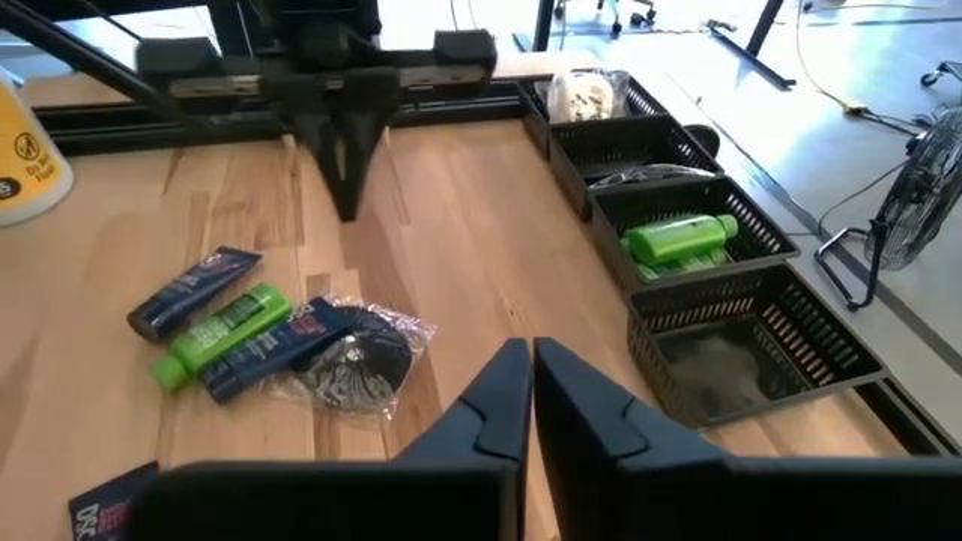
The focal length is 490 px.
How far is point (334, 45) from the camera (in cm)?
25.1
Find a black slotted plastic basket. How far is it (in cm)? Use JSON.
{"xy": [743, 350], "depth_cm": 40.2}
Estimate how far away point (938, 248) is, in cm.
183.5
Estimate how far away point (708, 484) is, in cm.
3.9
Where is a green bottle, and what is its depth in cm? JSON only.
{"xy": [259, 308], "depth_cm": 36.4}
